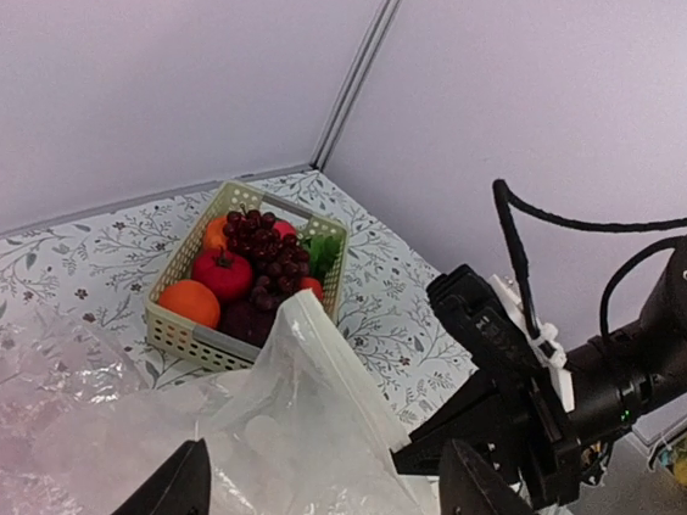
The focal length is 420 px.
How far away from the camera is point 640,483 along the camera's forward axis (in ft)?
1.90

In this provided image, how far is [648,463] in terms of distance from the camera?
2.070 feet

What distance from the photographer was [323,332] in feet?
0.58

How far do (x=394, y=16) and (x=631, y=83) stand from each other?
19.62 inches

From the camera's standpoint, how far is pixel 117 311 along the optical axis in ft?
1.49

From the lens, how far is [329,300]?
539mm

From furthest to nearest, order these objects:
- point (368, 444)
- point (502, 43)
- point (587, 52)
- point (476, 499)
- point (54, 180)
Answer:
point (502, 43), point (587, 52), point (54, 180), point (368, 444), point (476, 499)

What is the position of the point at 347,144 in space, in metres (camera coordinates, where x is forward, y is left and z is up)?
(0.951, -0.011, 0.266)

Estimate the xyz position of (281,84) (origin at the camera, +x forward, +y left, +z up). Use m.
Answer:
(0.727, 0.113, 0.324)

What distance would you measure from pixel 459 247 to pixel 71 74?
76.0 centimetres

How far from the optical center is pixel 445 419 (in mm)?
218

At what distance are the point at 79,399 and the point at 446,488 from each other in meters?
0.41

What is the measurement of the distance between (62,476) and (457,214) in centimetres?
79.1

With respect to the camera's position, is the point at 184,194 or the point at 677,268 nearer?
the point at 677,268

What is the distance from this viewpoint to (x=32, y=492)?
0.26 meters

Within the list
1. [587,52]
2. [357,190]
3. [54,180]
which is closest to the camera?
[54,180]

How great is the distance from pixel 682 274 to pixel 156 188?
2.342 ft

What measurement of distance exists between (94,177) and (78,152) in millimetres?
55

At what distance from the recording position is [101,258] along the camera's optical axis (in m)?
0.50

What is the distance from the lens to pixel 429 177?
0.85 metres

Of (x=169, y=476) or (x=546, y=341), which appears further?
(x=546, y=341)

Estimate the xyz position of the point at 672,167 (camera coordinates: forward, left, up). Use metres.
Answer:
(0.545, -0.564, 0.150)

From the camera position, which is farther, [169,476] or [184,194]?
[184,194]
